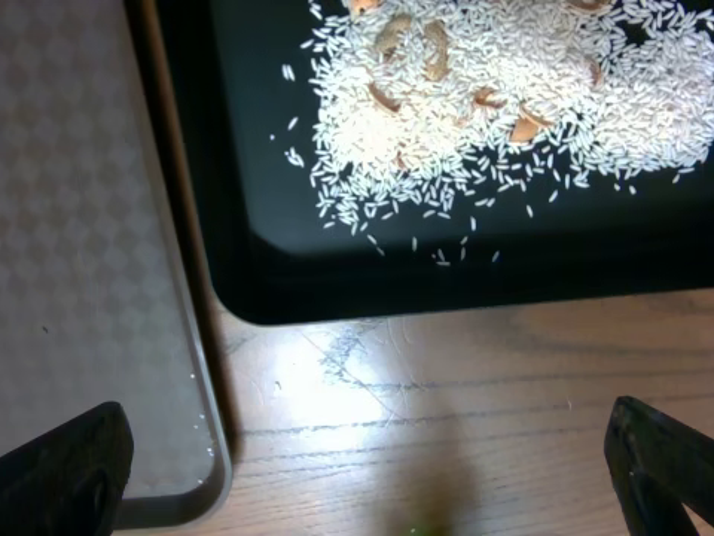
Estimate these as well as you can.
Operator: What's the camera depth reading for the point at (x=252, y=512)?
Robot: 307 millimetres
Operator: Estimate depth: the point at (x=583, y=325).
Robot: 260 millimetres
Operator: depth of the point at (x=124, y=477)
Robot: 96 millimetres
